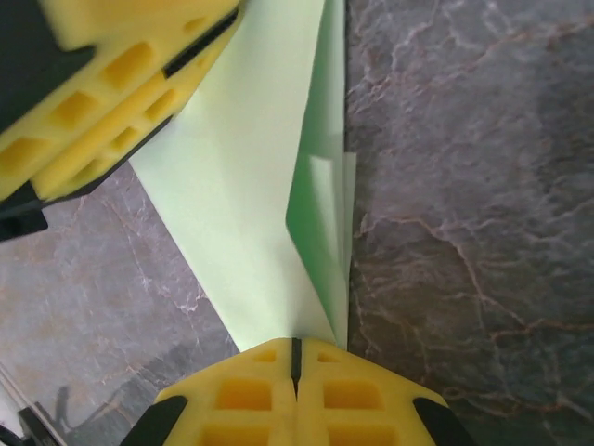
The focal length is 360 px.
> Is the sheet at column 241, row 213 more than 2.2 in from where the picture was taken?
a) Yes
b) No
a
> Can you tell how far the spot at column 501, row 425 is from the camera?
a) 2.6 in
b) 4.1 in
a
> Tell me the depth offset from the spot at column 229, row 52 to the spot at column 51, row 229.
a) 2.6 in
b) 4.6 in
b
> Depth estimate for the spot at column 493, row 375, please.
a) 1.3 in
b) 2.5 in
b
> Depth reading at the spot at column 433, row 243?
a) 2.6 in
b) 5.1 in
a
